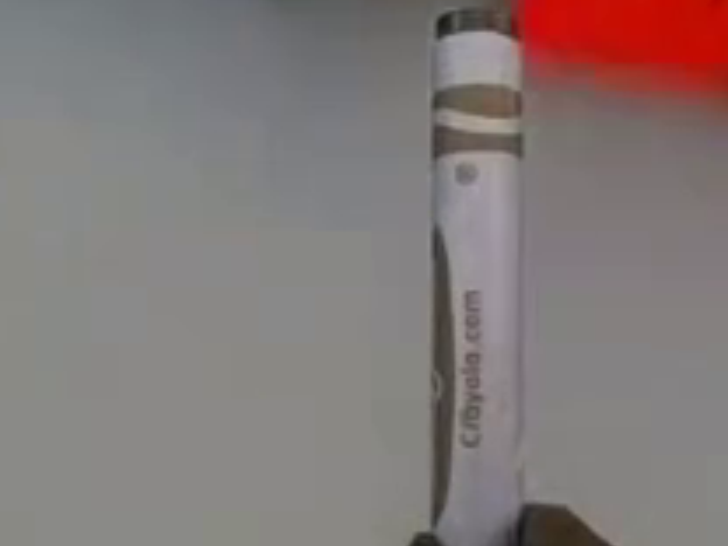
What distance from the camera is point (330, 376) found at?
0.672ft

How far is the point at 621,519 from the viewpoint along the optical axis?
19.7cm

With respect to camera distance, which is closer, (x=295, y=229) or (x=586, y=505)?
(x=586, y=505)

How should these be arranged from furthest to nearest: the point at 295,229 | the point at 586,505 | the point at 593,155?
the point at 593,155, the point at 295,229, the point at 586,505

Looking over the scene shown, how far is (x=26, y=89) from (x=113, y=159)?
0.026 meters

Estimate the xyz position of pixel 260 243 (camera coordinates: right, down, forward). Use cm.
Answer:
(-2.0, -0.5, 22.1)

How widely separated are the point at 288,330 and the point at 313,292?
0.034 ft

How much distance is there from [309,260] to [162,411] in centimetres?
4.4

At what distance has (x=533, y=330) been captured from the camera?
0.219 metres

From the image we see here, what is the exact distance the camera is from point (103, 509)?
7.16 inches

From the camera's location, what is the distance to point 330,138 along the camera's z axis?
0.792ft

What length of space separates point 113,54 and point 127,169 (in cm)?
3.3

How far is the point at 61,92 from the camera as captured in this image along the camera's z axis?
236 mm

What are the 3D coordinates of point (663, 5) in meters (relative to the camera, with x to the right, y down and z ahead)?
(0.062, -0.055, 0.242)

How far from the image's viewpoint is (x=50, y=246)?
21.2 centimetres

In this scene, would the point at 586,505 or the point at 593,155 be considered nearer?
the point at 586,505

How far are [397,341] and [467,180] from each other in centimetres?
11.3

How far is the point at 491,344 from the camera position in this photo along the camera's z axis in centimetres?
9.9

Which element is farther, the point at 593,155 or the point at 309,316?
the point at 593,155

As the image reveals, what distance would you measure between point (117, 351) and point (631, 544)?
0.096m

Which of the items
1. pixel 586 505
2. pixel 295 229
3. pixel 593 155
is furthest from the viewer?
pixel 593 155

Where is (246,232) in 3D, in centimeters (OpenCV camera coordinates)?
(-2.3, -0.8, 22.2)

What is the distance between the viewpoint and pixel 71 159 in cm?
22.6
